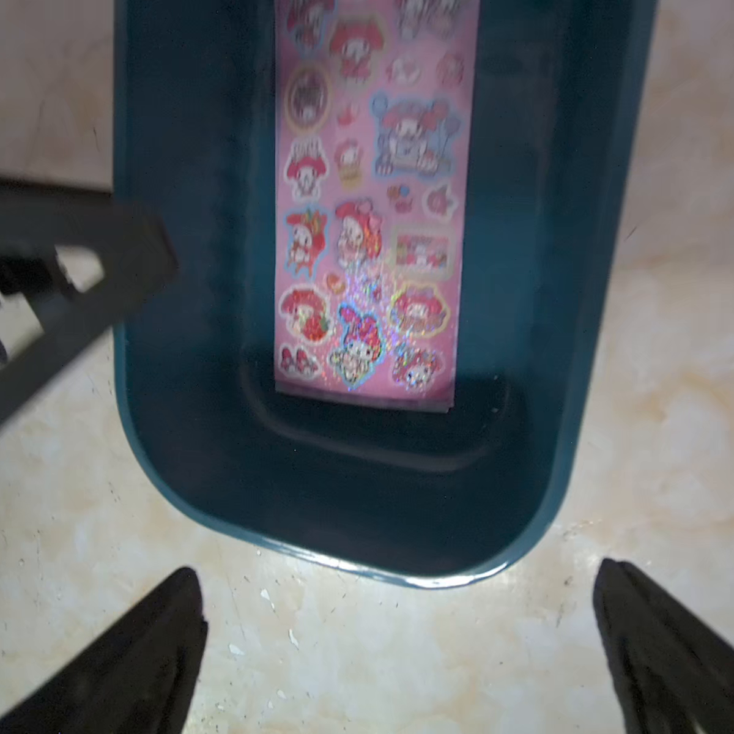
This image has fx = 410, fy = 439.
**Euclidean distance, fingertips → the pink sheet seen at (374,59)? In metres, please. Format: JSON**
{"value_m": 0.182}

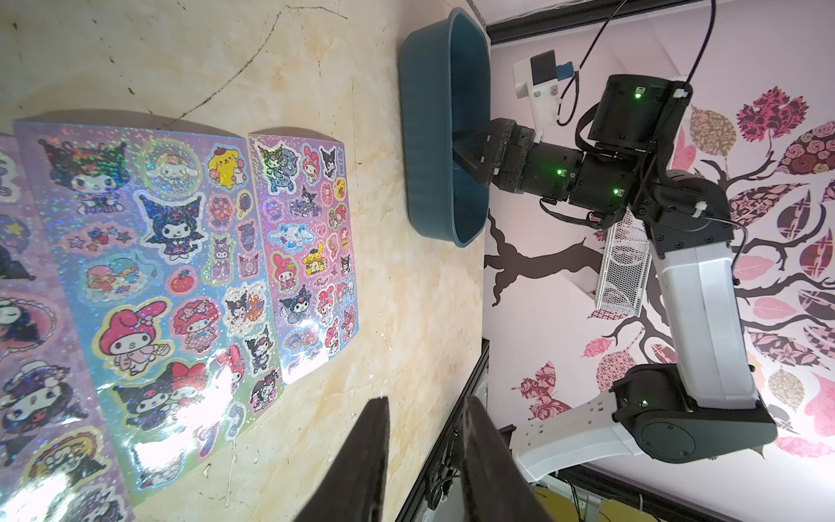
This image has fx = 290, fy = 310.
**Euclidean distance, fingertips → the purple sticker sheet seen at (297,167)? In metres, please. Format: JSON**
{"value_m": 0.174}

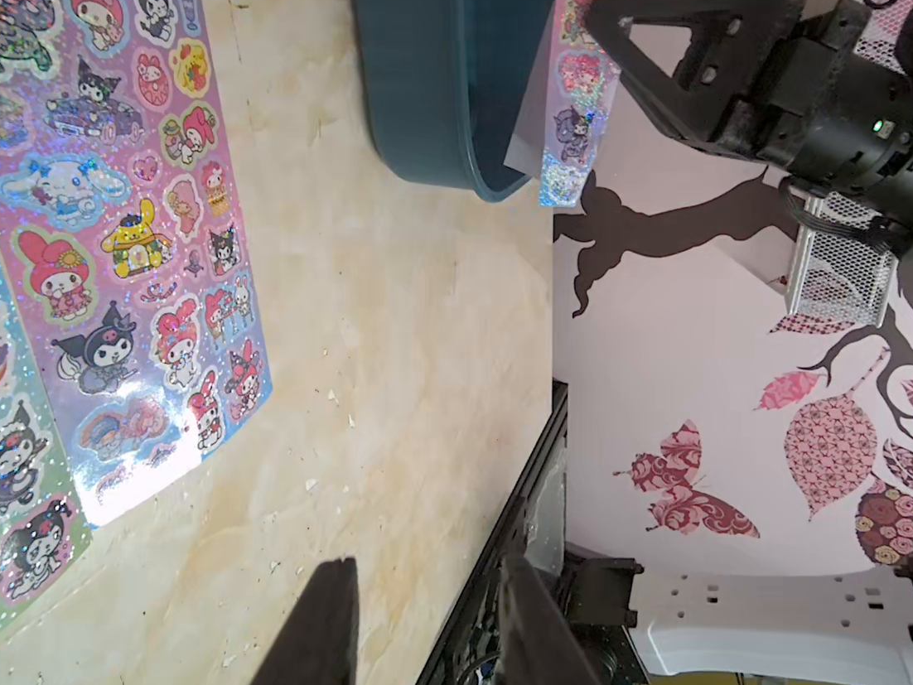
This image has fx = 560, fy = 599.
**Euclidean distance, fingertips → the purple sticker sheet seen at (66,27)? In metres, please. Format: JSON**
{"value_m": 0.165}

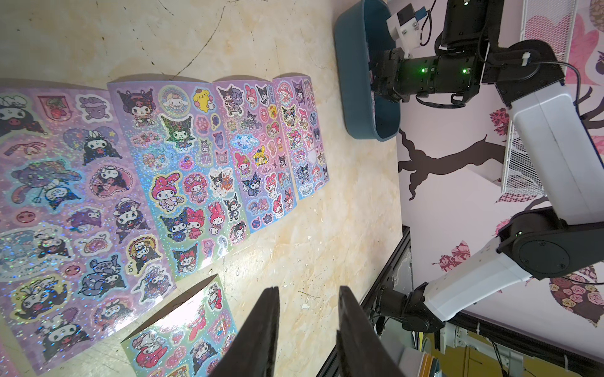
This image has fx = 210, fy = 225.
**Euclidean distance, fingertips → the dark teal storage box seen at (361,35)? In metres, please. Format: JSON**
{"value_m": 0.381}

